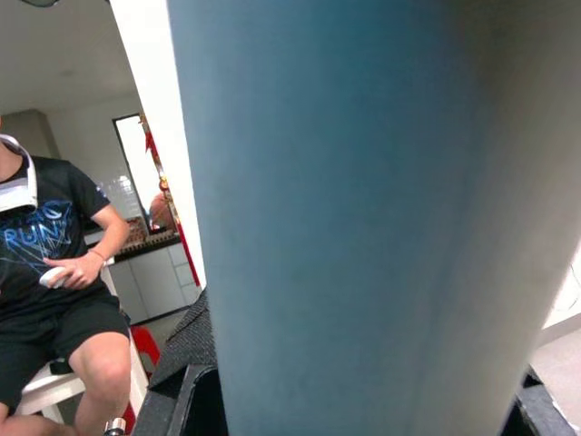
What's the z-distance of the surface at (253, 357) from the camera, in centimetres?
around 6.6 cm
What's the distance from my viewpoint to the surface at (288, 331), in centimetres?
around 6.2 cm
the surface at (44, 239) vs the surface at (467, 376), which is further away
the surface at (44, 239)
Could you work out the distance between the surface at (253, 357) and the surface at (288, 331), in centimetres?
around 1.0 cm
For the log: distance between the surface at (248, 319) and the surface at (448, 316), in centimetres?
around 3.3 cm
